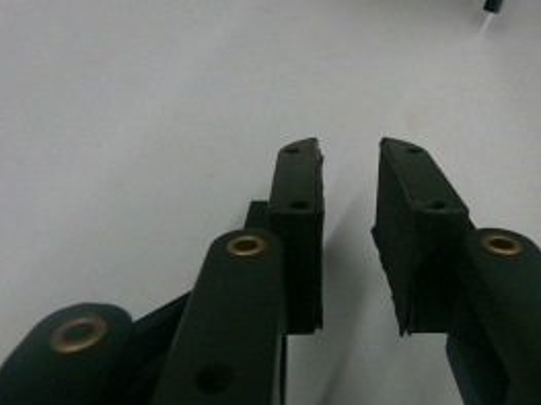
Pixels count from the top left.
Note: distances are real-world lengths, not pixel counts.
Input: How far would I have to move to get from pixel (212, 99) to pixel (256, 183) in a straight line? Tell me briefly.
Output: Roughly 3.4 cm in a straight line.
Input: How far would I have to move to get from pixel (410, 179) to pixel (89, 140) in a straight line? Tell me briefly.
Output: Roughly 9.8 cm in a straight line.
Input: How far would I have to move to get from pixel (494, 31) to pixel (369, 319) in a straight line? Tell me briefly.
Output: Roughly 11.8 cm in a straight line.
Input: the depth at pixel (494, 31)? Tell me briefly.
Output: Its depth is about 15.5 cm.
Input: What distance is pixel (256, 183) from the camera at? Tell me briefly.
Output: Depth: 12.8 cm.
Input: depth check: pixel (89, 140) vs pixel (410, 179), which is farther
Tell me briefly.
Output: Pixel (89, 140) is the more distant one.
